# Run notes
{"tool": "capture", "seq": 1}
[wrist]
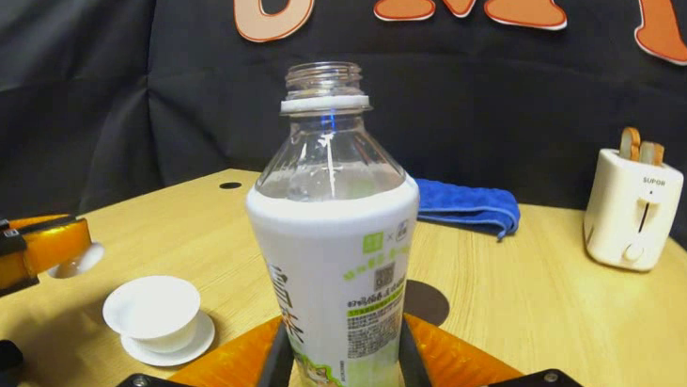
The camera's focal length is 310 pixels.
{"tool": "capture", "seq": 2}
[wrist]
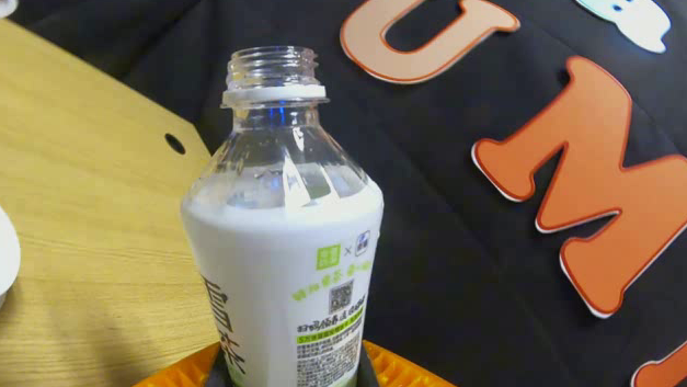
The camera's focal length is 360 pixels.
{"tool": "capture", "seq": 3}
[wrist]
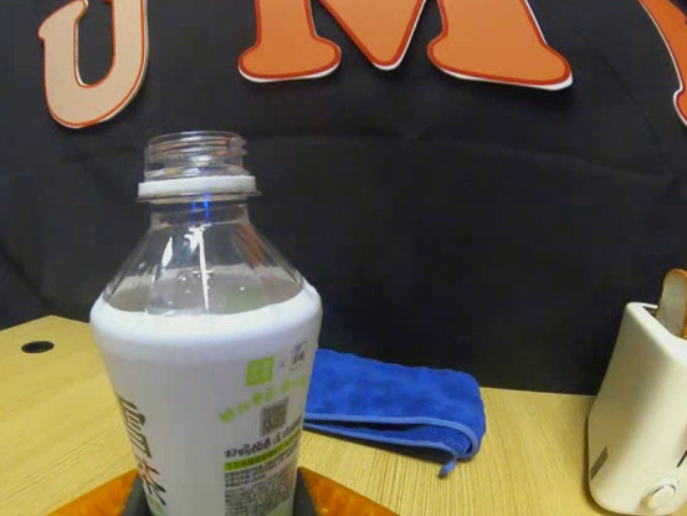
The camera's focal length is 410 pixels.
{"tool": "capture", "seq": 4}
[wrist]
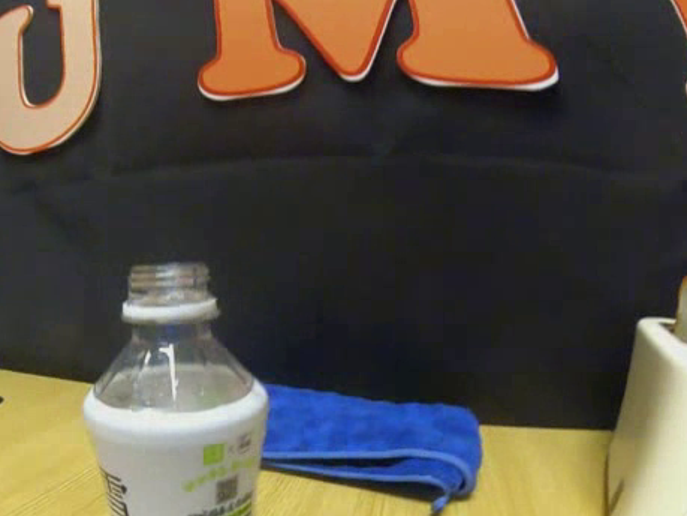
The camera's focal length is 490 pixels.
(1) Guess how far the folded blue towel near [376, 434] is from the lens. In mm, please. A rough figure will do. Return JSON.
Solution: {"value_mm": 387}
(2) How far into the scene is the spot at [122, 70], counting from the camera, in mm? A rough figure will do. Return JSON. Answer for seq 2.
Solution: {"value_mm": 738}
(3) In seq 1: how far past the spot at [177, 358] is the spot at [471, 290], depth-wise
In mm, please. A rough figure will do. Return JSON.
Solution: {"value_mm": 119}
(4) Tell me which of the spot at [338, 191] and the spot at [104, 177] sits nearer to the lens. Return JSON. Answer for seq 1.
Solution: {"value": "spot at [338, 191]"}
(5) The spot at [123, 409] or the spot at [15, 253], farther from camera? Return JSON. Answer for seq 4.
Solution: {"value": "spot at [15, 253]"}
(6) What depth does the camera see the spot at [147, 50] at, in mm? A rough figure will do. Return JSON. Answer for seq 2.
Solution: {"value_mm": 753}
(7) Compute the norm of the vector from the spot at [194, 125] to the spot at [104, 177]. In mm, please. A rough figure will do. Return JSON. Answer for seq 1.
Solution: {"value_mm": 360}
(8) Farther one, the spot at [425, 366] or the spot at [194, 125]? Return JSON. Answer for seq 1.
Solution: {"value": "spot at [194, 125]"}
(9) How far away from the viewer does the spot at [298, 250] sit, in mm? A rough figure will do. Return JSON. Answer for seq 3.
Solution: {"value_mm": 431}
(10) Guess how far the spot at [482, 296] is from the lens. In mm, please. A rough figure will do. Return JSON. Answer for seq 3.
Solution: {"value_mm": 394}
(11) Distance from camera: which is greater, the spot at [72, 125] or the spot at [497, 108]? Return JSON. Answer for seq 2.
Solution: {"value": "spot at [497, 108]"}
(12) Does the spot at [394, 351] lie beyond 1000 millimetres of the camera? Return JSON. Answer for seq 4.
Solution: {"value": false}
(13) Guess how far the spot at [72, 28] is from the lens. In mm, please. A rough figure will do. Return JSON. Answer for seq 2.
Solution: {"value_mm": 563}
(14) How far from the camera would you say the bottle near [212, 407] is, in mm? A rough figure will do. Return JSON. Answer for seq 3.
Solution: {"value_mm": 73}
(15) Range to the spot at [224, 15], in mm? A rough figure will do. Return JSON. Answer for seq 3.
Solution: {"value_mm": 381}
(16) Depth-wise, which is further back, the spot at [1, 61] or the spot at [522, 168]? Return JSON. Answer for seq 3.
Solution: {"value": "spot at [1, 61]"}
